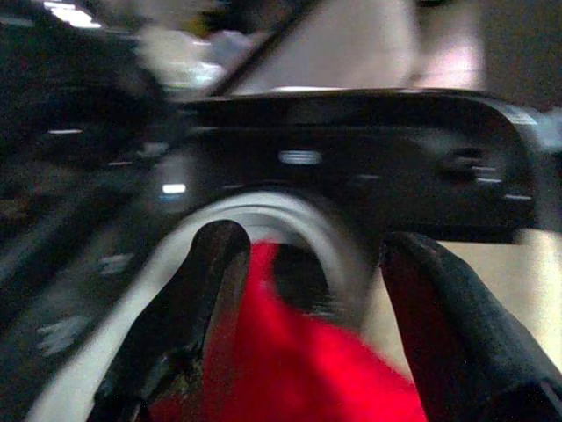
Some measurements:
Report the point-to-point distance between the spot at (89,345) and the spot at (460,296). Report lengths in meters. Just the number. 0.495
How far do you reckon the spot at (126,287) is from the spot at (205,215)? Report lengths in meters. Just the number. 0.144
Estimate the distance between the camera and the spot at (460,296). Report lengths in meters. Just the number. 0.067
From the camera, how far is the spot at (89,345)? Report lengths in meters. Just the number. 0.446
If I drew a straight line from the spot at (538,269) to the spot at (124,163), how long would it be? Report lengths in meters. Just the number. 0.409
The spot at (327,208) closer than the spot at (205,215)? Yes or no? Yes
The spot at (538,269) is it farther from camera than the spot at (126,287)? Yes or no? No
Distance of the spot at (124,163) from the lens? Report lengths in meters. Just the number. 0.419
